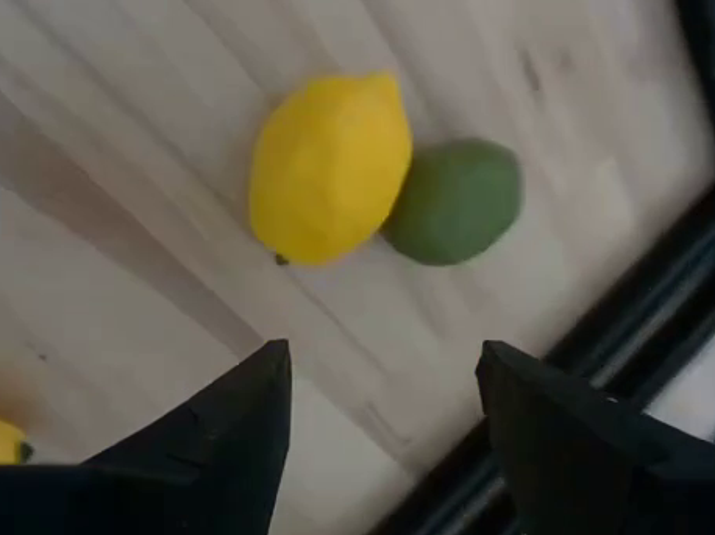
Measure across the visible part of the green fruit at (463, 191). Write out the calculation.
True span ≈ 5.0 cm
Opposite edges: (431, 264), (486, 140)
Span in pixels = √((486 − 431)² + (264 − 140)²) = 136 px
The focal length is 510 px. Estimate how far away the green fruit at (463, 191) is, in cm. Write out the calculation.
Depth = focal length × true span / span in pixels = 510 × 5.0 / 136 = 18.8 cm
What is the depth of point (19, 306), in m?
0.170
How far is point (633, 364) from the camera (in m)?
0.266
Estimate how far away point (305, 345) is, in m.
0.212
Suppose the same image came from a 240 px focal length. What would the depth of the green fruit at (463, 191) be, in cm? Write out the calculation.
Depth = focal length × true span / span in pixels = 240 × 5.0 / 136 = 8.8 cm
